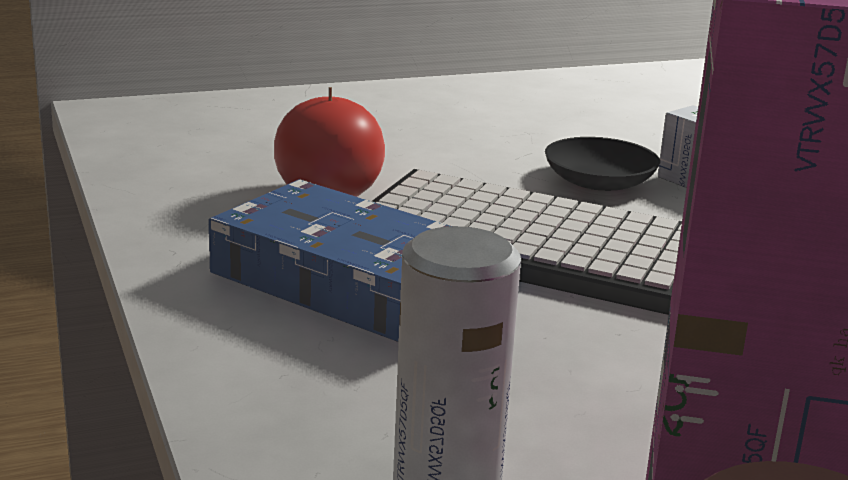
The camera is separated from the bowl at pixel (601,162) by 1033 mm.
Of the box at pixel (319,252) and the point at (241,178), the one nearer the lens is the box at pixel (319,252).
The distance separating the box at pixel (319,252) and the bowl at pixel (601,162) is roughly 353 mm.
